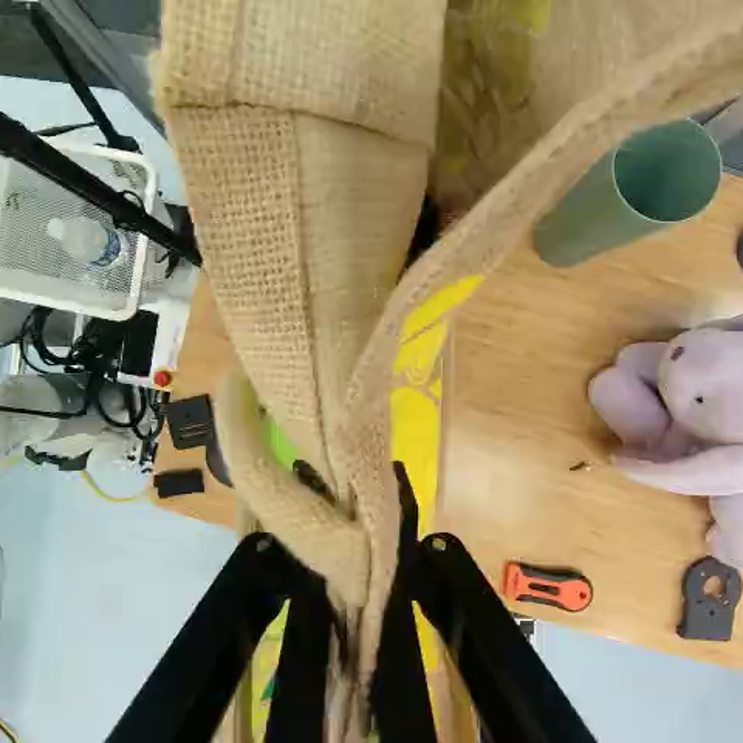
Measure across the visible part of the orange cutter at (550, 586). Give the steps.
Real size ≈ 10.9 cm
Edges: (506, 577), (592, 595)
Size in pixels = √((592 - 506)² + (595 - 577)²) = 88 px
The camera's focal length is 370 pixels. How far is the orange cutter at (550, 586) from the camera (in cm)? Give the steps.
Depth = focal length × real size / size in pixels = 370 × 10.9 / 88 = 45.8 cm
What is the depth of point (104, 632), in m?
1.31
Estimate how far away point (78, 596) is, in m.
1.31
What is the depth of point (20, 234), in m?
0.61
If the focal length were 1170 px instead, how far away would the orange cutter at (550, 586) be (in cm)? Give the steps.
Depth = focal length × real size / size in pixels = 1170 × 10.9 / 88 = 144.9 cm
